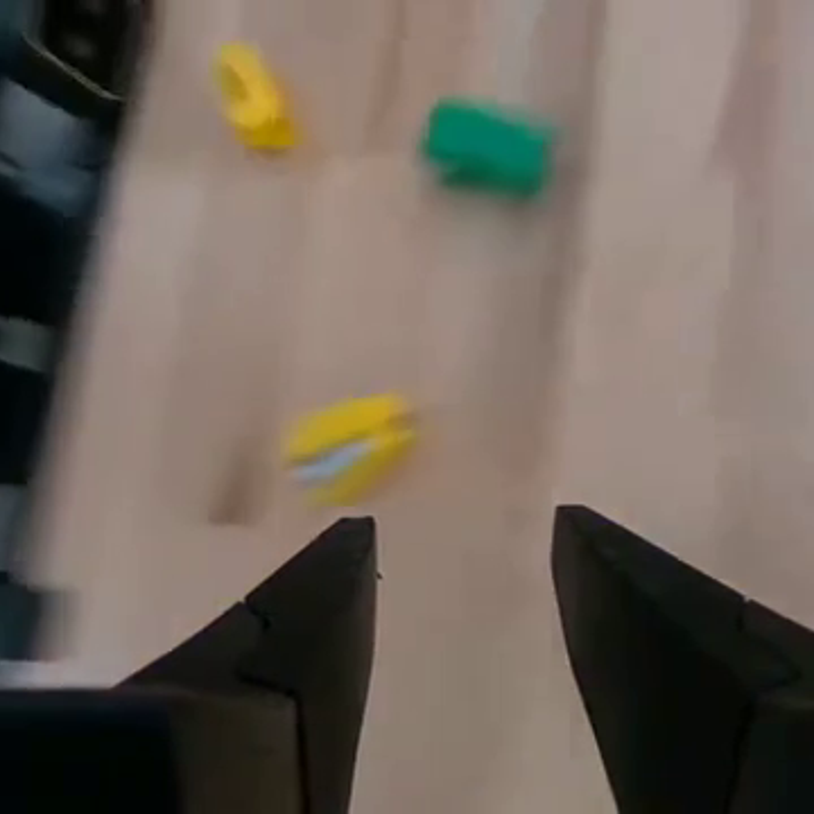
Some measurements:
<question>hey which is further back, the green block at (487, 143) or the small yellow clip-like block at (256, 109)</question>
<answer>the small yellow clip-like block</answer>
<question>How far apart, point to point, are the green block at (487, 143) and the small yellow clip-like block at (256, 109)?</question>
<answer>86 millimetres</answer>
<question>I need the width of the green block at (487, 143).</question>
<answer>23 millimetres</answer>
